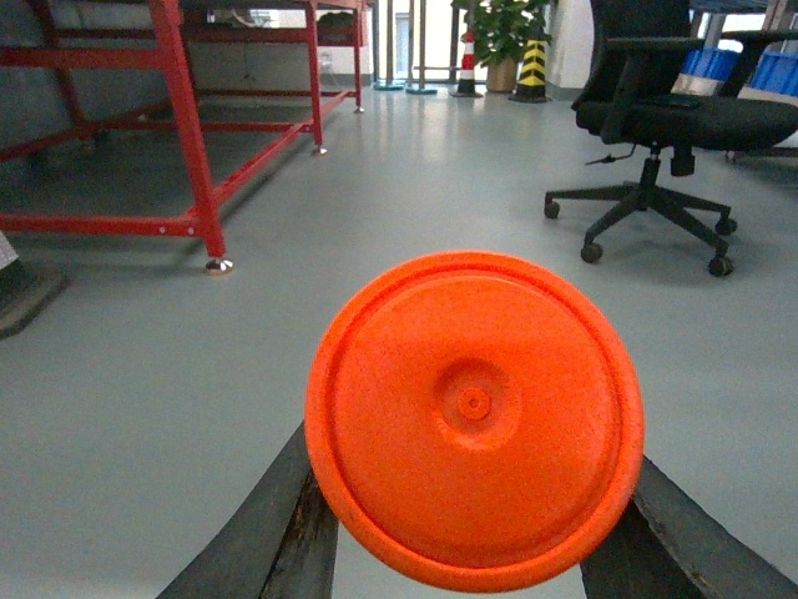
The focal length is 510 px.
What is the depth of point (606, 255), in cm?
158.9
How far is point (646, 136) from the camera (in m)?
1.363
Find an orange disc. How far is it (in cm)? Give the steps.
Pixel: (475, 406)
Opposite edges: (306, 421), (642, 421)
Span in the image = 642 − 306 = 336 px
Physical span ≈ 4.4 cm
Distance from the camera = focal length × physical span / span in the image = 510 × 4.4 / 336 = 6.7 cm
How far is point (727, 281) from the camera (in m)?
1.441
